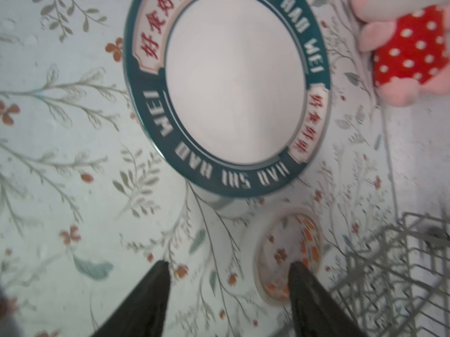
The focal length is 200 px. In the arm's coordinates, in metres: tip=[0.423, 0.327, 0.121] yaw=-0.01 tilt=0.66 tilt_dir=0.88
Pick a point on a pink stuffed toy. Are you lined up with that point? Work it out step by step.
Pink stuffed toy: at (408, 17)
Where the gripper would land if lowered straight down: (182, 223)
Offset right in the image ≈ 0.242 m
Offset up in the image ≈ 0.205 m
Image right, in the arm's axes = (cos(yaw), sin(yaw)) = (cos(-0.01), sin(-0.01)) = (1.000, -0.010)
Image up, in the arm's axes = (-sin(yaw), cos(yaw)) = (0.010, 1.000)
Move = offset right × image right + offset up × image up = 0.242 × (1.000, -0.010) + 0.205 × (0.010, 1.000) = (0.244, 0.203) m
Goal = tip + move = (0.423, 0.327) + (0.244, 0.203) = (0.667, 0.530) m
Length of the move = √(0.244² + 0.203²) = 0.317 m
Lined up (within 0.02 m)? 0.317 ≥ 0.02, so no
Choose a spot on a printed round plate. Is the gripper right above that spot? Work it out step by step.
Printed round plate: at (227, 67)
Where the gripper would land if lowered straight down: (182, 223)
Offset right in the image ≈ 0.039 m
Offset up in the image ≈ 0.132 m
Image right, in the arm's axes = (cos(yaw), sin(yaw)) = (cos(-0.01), sin(-0.01)) = (1.000, -0.010)
Image up, in the arm's axes = (-sin(yaw), cos(yaw)) = (0.010, 1.000)
Move = offset right × image right + offset up × image up = 0.039 × (1.000, -0.010) + 0.132 × (0.010, 1.000) = (0.040, 0.132) m
Goal = tip + move = (0.423, 0.327) + (0.040, 0.132) = (0.463, 0.459) m
Length of the move = √(0.040² + 0.132²) = 0.138 m
Lined up (within 0.02 m)? 0.138 ≥ 0.02, so no
